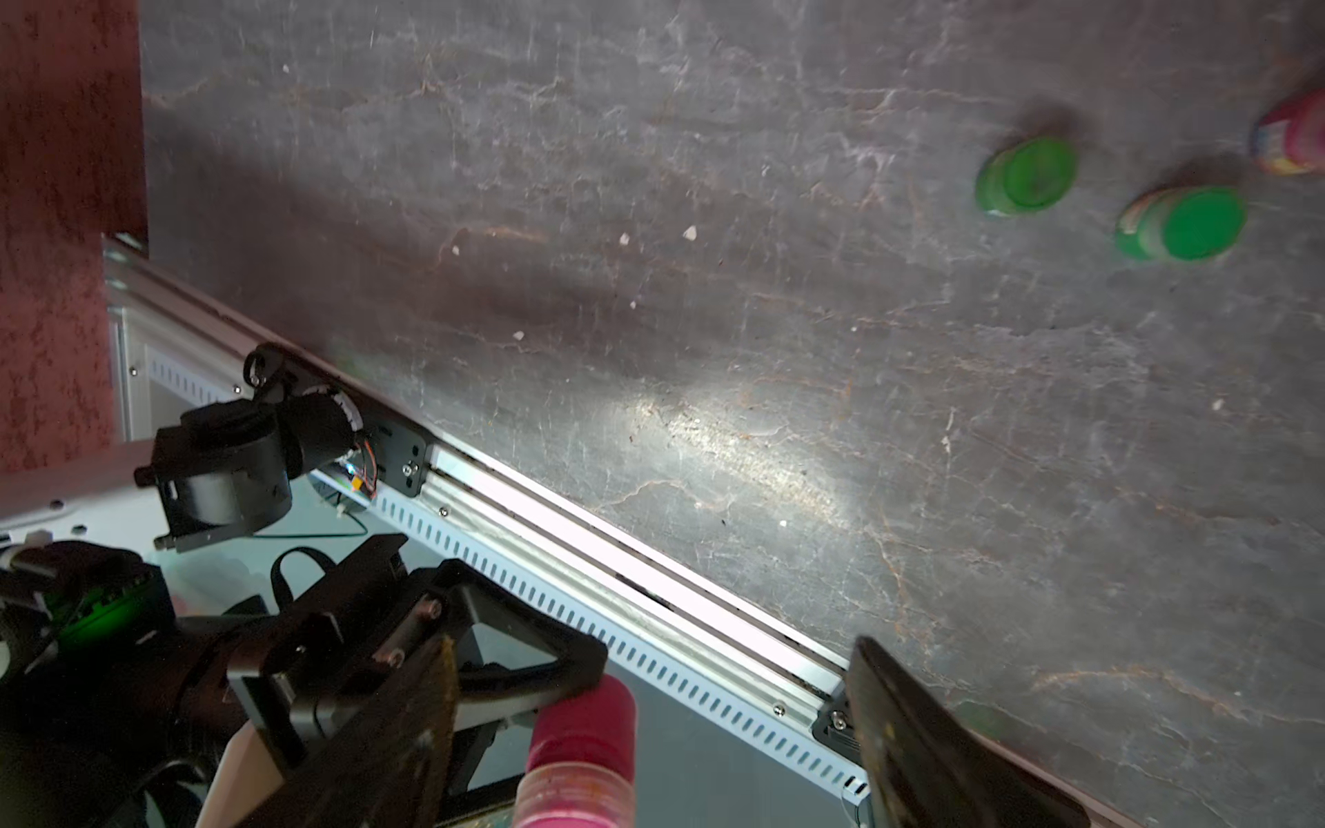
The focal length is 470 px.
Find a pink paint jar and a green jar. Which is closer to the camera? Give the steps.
Pink paint jar: pixel (577, 786), depth ~ 12.4 cm
Green jar: pixel (1028, 176), depth ~ 23.5 cm
Comparison: 12.4 < 23.5
Answer: pink paint jar
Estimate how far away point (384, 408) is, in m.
0.442
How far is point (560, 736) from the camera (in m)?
0.136
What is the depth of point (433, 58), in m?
0.335
